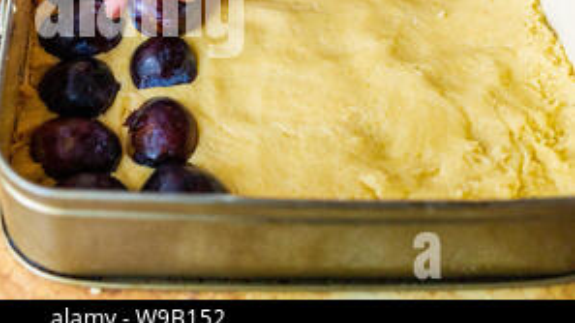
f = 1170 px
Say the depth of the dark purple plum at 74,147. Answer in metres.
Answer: 0.511
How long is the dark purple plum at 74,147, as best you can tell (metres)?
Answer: 0.039
